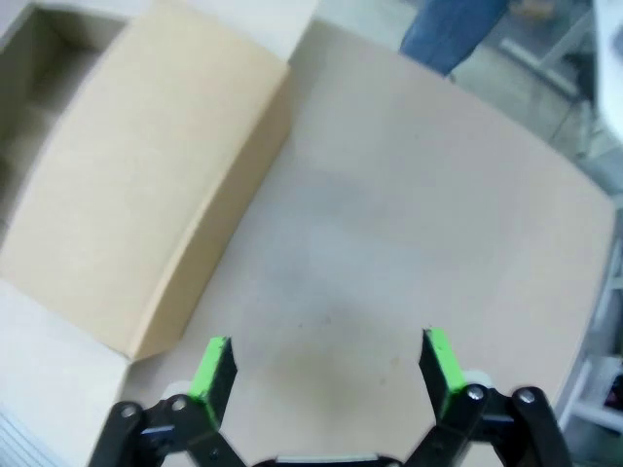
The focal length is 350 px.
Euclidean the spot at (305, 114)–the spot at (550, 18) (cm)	190.8
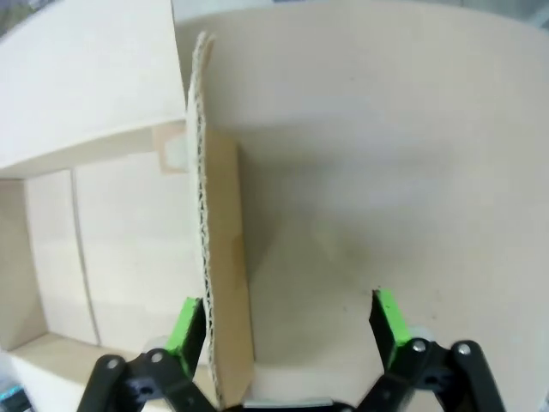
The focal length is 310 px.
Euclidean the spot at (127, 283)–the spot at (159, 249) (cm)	6.7
